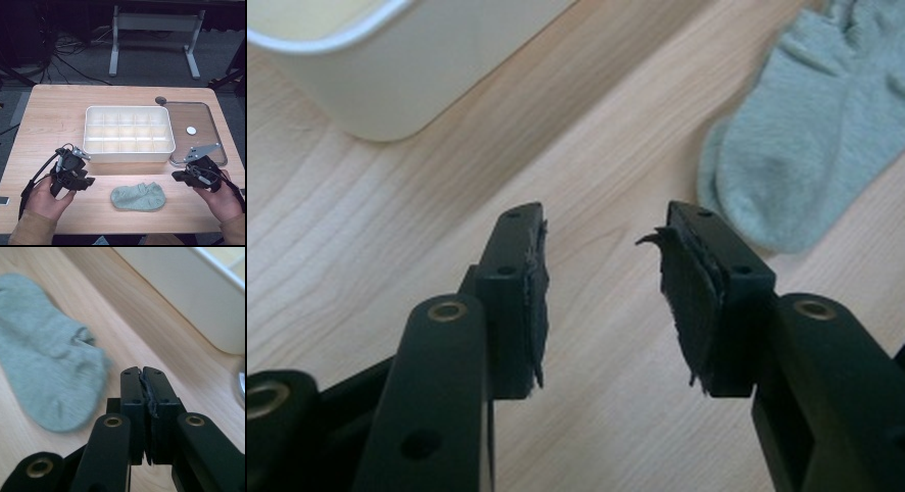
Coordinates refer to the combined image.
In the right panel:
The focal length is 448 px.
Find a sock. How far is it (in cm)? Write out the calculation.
Pixel: (838, 124)
Edge pixels: (771, 52), (888, 164)
Size in pixels = √((888 − 771)² + (164 − 52)²) = 162 px
Physical size ≈ 7.7 cm
Depth = focal length × physical size ÷ size in pixels = 448 × 7.7 ÷ 162 = 21.3 cm
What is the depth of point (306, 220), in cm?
17.8
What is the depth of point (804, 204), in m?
0.18
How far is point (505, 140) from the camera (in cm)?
19.3
